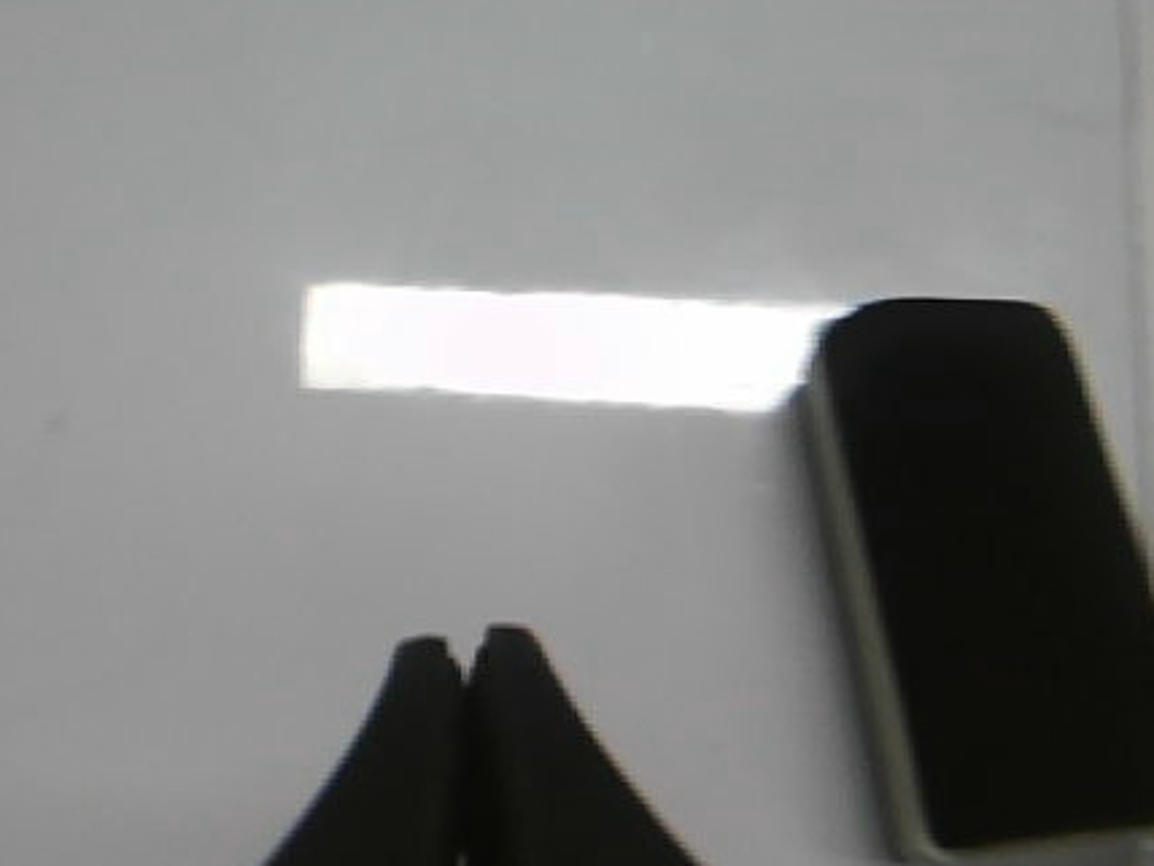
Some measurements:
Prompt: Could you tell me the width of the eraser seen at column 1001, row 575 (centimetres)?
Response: 6.0cm

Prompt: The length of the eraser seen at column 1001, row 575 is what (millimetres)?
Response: 110mm

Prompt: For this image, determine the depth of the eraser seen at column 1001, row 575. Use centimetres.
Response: 26.1cm

